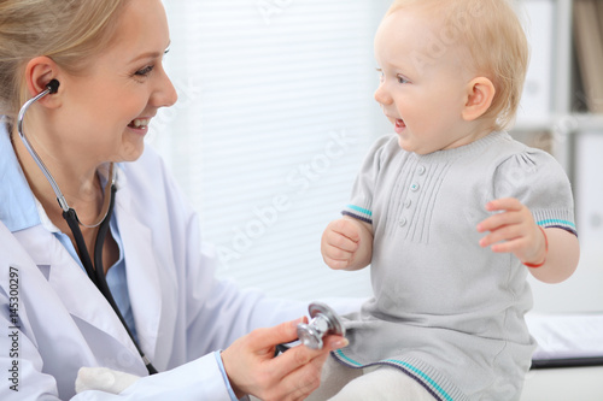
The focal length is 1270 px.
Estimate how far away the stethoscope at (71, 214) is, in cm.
154.6
